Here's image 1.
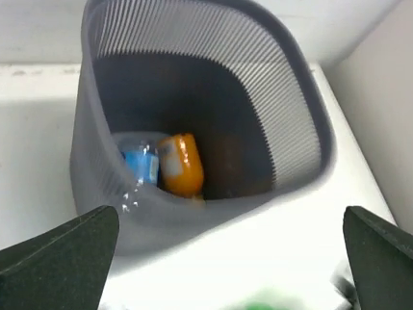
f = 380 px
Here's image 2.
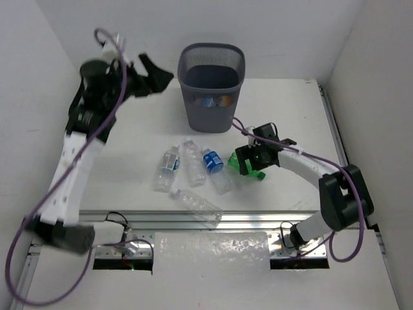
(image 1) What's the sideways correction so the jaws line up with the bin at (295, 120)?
Right by 6.8cm.
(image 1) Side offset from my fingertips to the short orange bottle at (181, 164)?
Left by 9.2cm.
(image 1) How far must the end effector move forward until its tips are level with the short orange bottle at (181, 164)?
Roughly 29.9cm.
